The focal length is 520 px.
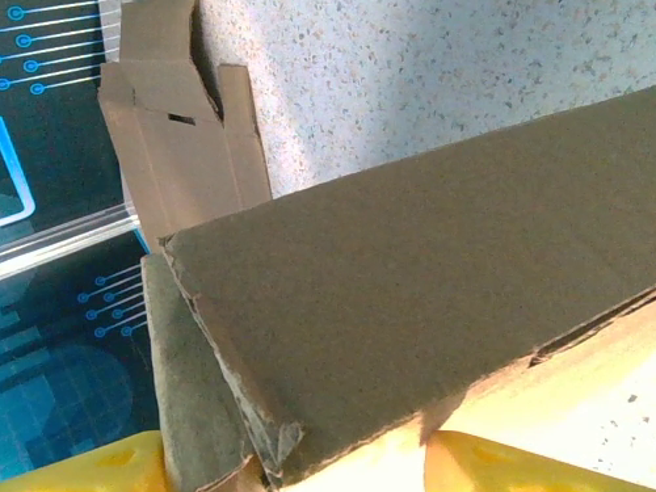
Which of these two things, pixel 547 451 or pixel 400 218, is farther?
pixel 547 451

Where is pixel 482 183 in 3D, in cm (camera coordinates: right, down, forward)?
(3.4, -1.4, 11.5)

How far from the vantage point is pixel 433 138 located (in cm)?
24.5

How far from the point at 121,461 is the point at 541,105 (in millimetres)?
184

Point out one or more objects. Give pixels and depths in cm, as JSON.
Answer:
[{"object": "paper box", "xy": [437, 290], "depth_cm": 9.3}]

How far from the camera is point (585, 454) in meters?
0.24

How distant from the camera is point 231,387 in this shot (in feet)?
0.26

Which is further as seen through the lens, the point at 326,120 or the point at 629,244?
the point at 326,120

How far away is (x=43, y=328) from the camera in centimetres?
82.3

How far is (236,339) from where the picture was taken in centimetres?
8.2

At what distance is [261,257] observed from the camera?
9.4 cm

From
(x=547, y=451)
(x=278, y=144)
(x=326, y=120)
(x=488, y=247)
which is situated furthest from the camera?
(x=278, y=144)

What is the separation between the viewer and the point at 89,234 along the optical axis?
91.0 centimetres

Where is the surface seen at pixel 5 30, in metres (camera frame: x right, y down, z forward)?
(-0.376, -0.252, 0.583)

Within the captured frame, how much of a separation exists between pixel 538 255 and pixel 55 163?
2.733 ft

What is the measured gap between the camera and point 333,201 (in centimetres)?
10.6

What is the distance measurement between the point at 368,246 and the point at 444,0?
0.513 feet

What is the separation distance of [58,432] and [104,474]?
2.666 feet
